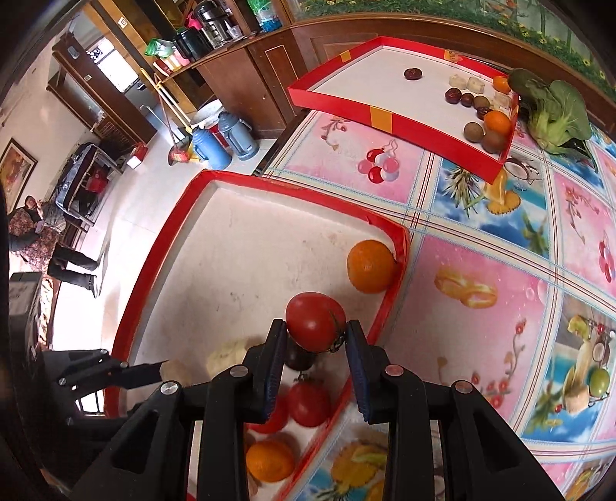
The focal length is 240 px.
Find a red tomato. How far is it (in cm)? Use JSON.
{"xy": [311, 313], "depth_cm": 11.2}
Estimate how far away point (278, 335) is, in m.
0.10
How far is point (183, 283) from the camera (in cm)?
20.1
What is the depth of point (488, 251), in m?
0.15
